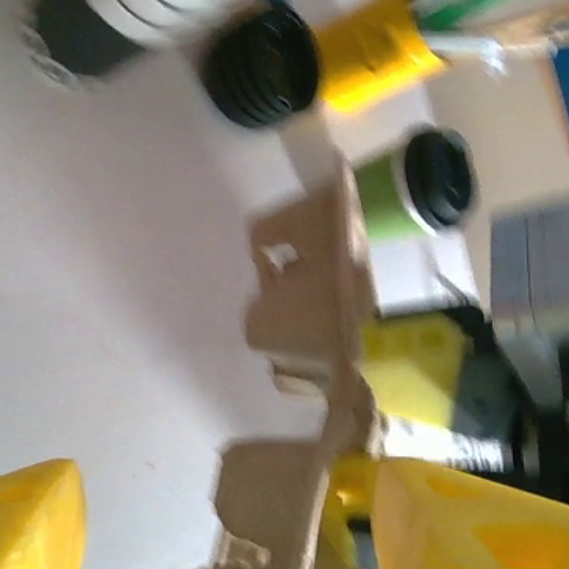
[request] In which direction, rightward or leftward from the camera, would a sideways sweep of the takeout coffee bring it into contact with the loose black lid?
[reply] Leftward.
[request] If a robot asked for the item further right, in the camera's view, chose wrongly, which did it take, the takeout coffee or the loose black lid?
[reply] The loose black lid.
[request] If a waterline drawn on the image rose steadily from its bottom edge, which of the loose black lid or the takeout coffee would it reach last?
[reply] The loose black lid.
